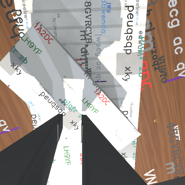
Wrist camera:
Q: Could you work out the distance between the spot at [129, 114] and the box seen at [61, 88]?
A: approx. 16.6 cm
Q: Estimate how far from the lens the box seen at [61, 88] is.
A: approx. 13.3 cm
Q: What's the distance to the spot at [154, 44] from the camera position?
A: approx. 21.9 cm
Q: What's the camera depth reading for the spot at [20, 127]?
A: approx. 23.3 cm
